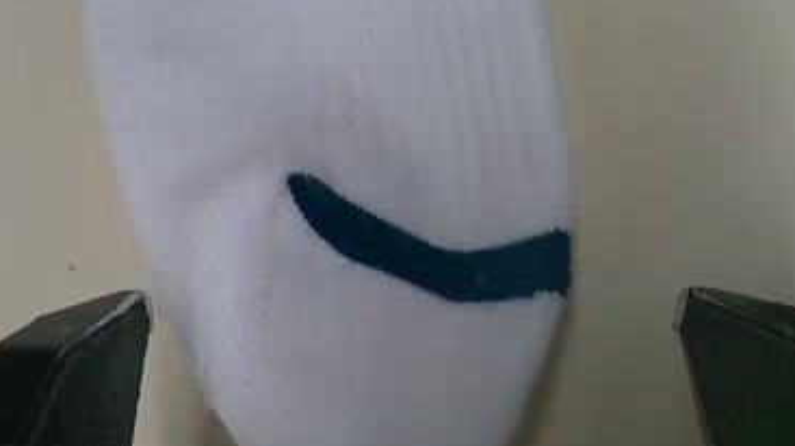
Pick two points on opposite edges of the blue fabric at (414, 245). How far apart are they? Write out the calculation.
True span ≈ 3.3 cm
Endpoints: (305, 222), (570, 279)
Apparent span = √((570 - 305)² + (279 - 222)²) = 271 px
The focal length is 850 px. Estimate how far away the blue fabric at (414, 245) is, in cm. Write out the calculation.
Distance from the camera = focal length × true span / apparent span = 850 × 3.3 / 271 = 10.4 cm
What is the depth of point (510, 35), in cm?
11.7
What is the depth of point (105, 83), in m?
0.14
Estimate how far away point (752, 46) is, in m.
0.11
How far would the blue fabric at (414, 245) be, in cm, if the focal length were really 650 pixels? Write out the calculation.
Distance from the camera = focal length × true span / apparent span = 650 × 3.3 / 271 = 7.9 cm
